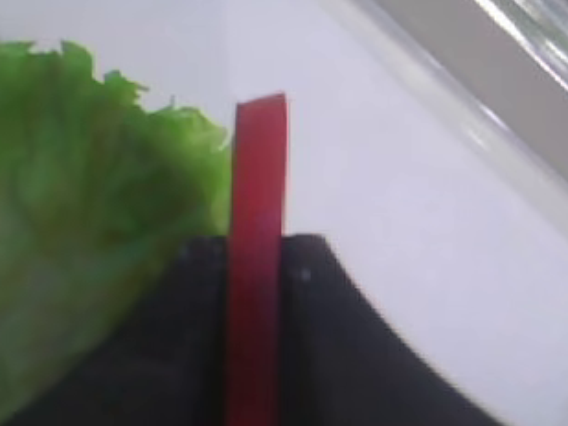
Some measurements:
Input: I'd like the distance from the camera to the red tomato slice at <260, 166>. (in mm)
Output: 124 mm.
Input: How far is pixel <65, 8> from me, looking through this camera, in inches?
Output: 8.1 in.
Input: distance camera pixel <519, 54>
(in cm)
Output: 22.6 cm.
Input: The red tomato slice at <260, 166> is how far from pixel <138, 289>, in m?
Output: 0.058 m.
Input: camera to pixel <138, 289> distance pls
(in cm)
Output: 17.2 cm.
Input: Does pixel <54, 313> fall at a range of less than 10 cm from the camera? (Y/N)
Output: N.
